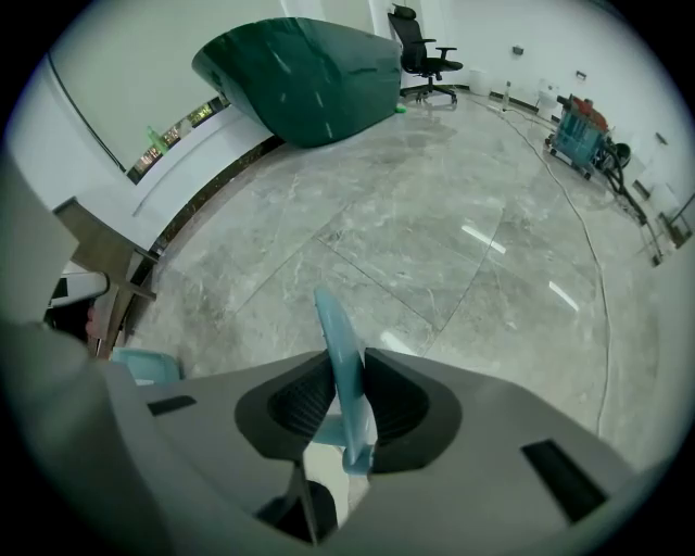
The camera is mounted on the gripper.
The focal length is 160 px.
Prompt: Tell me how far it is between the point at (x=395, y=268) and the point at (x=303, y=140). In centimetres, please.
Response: 90.5 cm

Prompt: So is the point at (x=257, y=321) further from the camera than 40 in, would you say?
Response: no

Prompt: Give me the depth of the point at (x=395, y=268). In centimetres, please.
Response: 37.1 cm

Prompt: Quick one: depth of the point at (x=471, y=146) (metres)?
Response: 0.576 m

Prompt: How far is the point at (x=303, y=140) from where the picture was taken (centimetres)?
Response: 75.6 cm

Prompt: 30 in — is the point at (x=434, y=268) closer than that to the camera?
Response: yes

